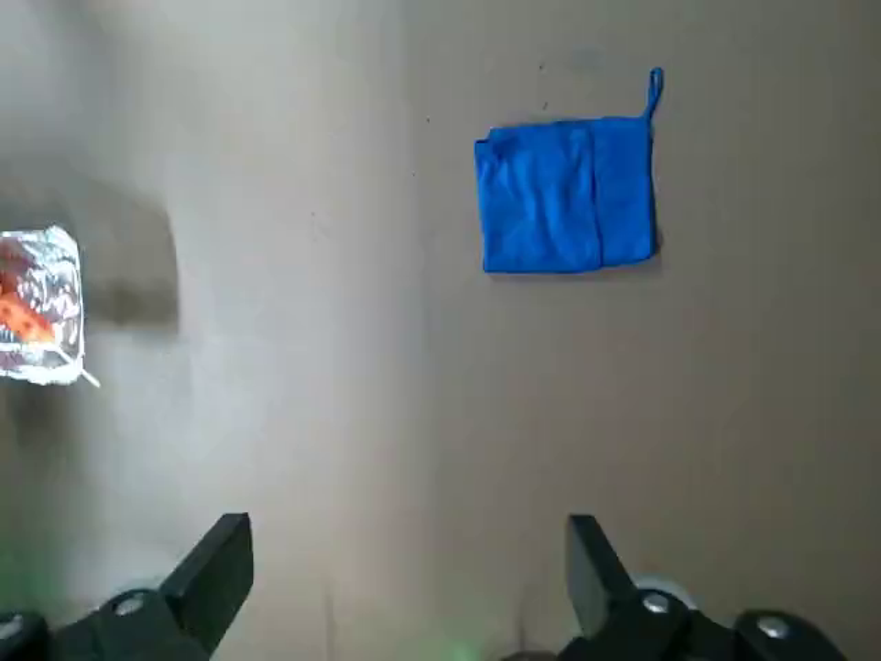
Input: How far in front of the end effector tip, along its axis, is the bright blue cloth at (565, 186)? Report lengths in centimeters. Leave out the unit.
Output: 39.5
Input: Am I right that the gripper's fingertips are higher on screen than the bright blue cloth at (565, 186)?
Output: no
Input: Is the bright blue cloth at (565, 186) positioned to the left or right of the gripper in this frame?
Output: right
